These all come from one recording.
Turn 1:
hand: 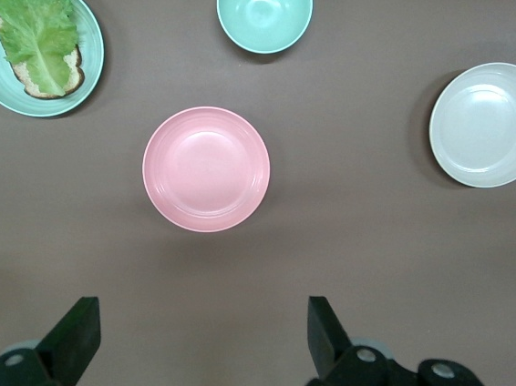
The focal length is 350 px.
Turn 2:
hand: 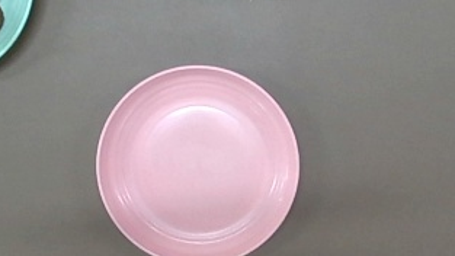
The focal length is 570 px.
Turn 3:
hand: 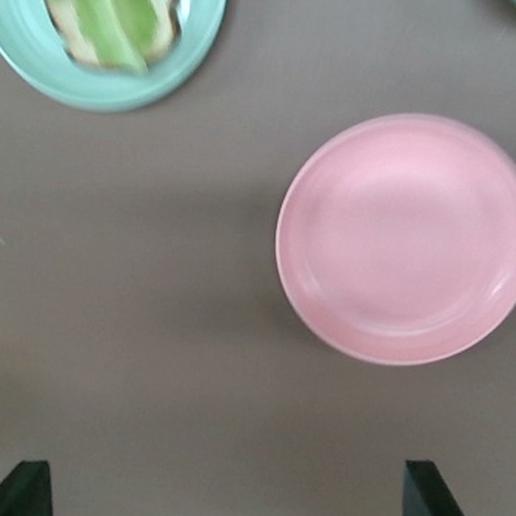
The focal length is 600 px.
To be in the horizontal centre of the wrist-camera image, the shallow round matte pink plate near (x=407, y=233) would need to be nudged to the left.
